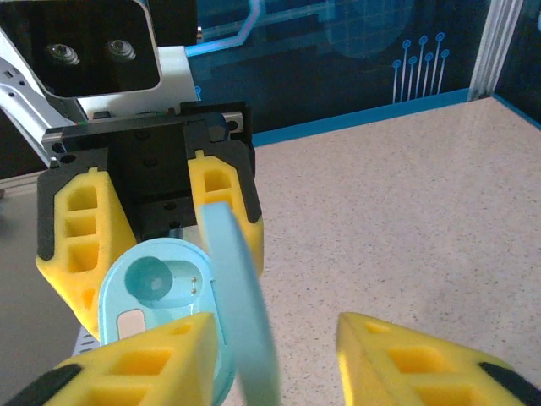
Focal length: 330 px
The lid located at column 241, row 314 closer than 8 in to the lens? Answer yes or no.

Yes

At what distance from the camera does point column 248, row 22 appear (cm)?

65.0 cm from the camera.

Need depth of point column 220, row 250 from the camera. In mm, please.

Somewhere near 82 mm.

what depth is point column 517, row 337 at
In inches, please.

Somewhere near 14.9 in.

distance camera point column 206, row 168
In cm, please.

The depth is 13.6 cm.

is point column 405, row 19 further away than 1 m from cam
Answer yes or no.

No

